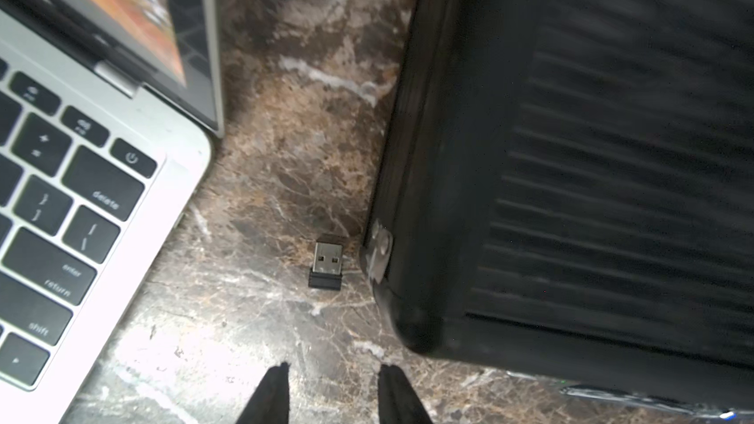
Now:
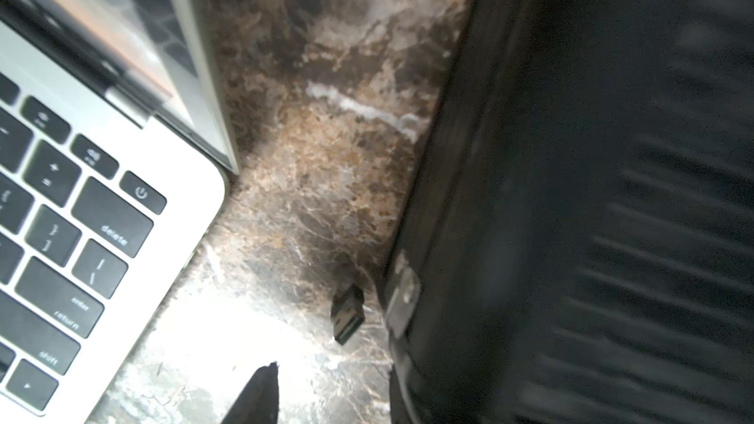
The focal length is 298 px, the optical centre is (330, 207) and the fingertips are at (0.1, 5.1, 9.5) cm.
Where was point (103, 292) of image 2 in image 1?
[95, 257]
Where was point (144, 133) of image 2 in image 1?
[133, 103]
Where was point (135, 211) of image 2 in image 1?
[126, 176]
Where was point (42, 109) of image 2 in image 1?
[31, 84]
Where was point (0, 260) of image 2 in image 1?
out of view
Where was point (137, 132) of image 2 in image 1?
[127, 102]
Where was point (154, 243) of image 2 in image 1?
[145, 206]
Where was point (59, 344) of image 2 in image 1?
[50, 314]
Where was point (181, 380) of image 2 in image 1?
[175, 341]
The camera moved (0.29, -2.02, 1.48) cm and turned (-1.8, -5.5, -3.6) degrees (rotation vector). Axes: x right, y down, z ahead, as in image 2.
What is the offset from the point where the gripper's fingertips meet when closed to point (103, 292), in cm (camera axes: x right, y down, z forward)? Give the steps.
Match in image 1: (95, 257)
Lens distortion: small
Without the rotation = (95, 257) rotated by (1.8, 5.5, 3.6) degrees = (137, 232)
Shift in y = 232 − 292 = -60 px
Pixels from centre = 232 − 207 = 25 px
Depth = (focal length × move down − pixels from centre × move ahead) ÷ shift = (298 × (-2.02) − 25 × 1.48) ÷ (-60) = (-601.96 − 37) ÷ (-60) = -638.96 ÷ (-60) = 10.6 cm
Right of the camera ≈ -8.1 cm
Down from the camera ≈ 2.9 cm
Offset = (right, down, depth) − fingertips = (-8.1, 2.9, 10.6) − (0.1, 5.1, 9.5) = (-8.2, -2.2, 1.1) cm
Is that point where the fingertips would close? no
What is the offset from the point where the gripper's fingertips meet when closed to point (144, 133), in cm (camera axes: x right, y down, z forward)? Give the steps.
Match in image 1: (133, 103)
Lens distortion: small
Without the rotation = (133, 103) rotated by (1.8, 5.5, 3.6) degrees = (176, 88)
Shift in y = 88 − 133 = -45 px
Pixels from centre = 88 − 207 = -119 px
Depth = (focal length × move down − pixels from centre × move ahead) ÷ shift = (298 × (-2.02) − (-119) × 1.48) ÷ (-45) = (-601.96 − (-176.12)) ÷ (-45) = -425.84 ÷ (-45) = 9.5 cm
Right of the camera ≈ -5.9 cm
Down from the camera ≈ -2.2 cm
Offset = (right, down, depth) − fingertips = (-5.9, -2.2, 9.5) − (0.1, 5.1, 9.5) = (-6.0, -7.3, 0.0) cm
Is that point where the fingertips would close? no
